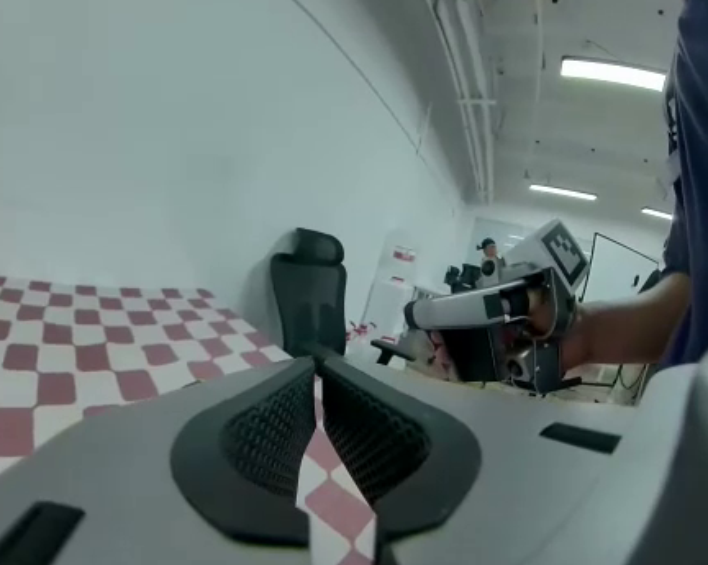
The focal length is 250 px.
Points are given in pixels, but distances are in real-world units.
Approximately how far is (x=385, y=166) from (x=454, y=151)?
2.35m

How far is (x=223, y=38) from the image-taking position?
54.5cm

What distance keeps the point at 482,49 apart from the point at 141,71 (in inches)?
98.76

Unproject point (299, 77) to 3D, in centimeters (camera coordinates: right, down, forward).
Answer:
(-23.5, -95.1, 88.5)

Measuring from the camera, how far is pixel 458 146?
3460mm

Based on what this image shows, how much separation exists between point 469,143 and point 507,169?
271.5 centimetres

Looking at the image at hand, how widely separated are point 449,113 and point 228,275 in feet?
11.35

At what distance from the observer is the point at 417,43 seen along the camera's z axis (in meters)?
1.65

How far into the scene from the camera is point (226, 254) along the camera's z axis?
0.93 meters

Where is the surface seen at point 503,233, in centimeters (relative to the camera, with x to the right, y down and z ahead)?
(326.2, -94.7, 496.1)

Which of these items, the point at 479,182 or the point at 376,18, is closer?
the point at 376,18

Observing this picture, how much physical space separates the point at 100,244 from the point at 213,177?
1.495 feet

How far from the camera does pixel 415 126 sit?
2.05 metres

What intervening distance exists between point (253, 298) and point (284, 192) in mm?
532

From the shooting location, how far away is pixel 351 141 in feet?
4.47

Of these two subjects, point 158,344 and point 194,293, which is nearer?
point 158,344

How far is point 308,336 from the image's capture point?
1.17 m

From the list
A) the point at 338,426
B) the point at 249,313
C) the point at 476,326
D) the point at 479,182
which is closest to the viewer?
the point at 338,426

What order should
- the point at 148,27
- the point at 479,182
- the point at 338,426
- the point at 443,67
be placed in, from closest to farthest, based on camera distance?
the point at 338,426 → the point at 148,27 → the point at 443,67 → the point at 479,182

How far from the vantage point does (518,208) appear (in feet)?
15.68

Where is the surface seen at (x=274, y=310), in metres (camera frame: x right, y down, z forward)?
(-0.411, 0.155, 1.263)

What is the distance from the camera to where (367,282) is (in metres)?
2.10

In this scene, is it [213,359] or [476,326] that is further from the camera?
[213,359]
